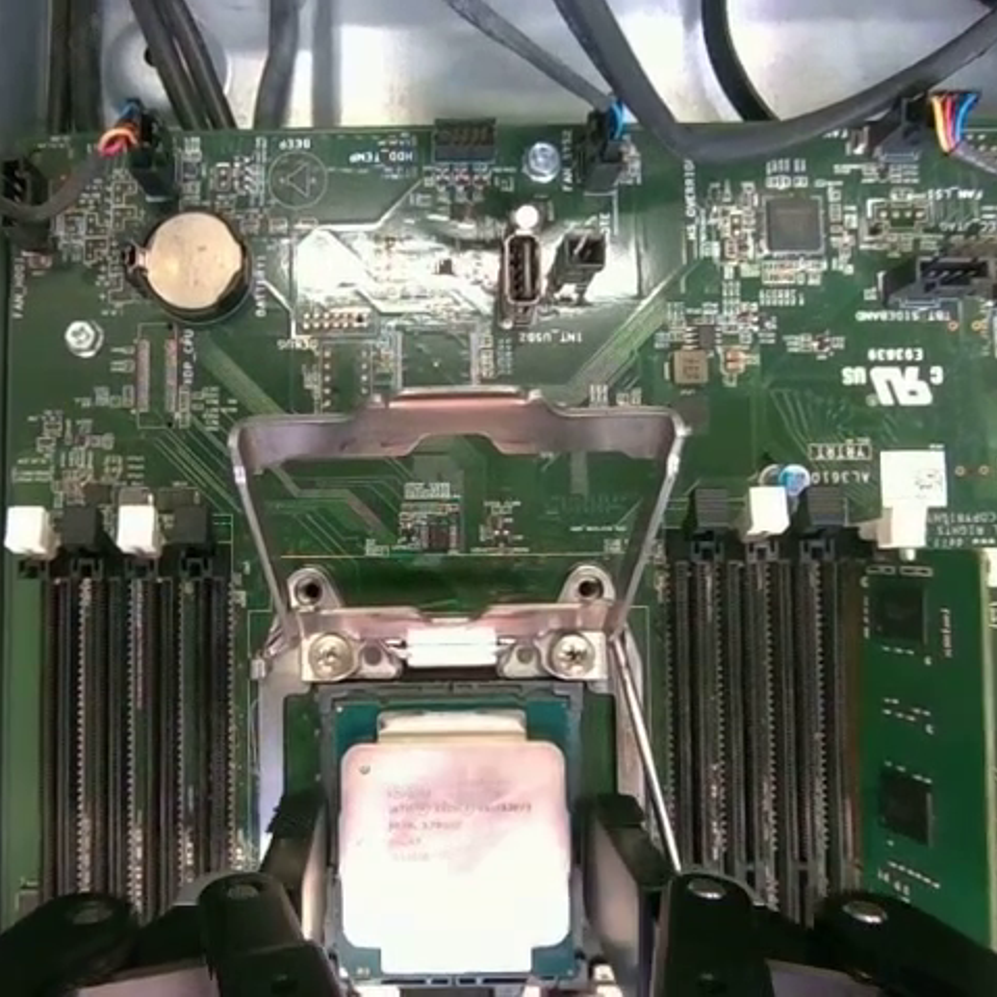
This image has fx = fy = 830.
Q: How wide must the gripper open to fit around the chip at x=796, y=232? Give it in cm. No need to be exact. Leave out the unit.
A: 1
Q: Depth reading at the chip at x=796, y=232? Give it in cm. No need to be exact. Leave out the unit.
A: 17
